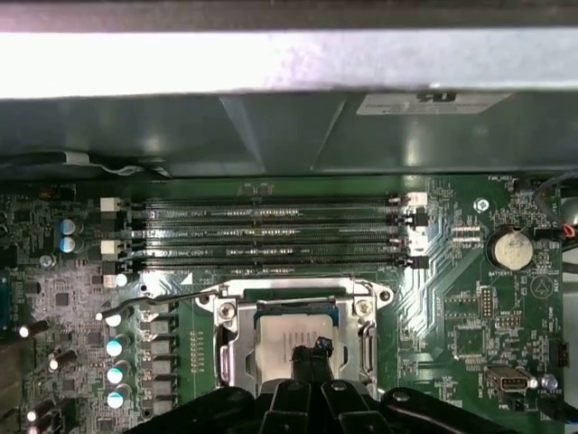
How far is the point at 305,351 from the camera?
0.158 m

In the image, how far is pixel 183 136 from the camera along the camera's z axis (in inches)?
4.70

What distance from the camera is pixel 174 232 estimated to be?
187 mm

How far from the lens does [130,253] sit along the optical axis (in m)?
0.179

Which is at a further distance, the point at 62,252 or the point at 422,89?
the point at 62,252

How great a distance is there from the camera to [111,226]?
6.69 inches

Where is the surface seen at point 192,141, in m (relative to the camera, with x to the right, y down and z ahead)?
(-0.034, -0.028, 0.126)

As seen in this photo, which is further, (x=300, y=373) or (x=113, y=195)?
(x=113, y=195)

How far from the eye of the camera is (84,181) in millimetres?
188

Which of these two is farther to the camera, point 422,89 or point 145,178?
point 145,178

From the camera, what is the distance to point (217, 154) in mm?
145

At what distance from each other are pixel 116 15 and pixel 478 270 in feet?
0.655

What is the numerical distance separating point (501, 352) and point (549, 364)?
0.027 metres

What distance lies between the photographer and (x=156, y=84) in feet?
0.124

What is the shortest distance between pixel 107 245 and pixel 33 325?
0.062 meters

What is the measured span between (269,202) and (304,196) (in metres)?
0.019

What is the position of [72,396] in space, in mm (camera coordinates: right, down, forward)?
(-114, 93, 188)

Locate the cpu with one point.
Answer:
(275, 353)
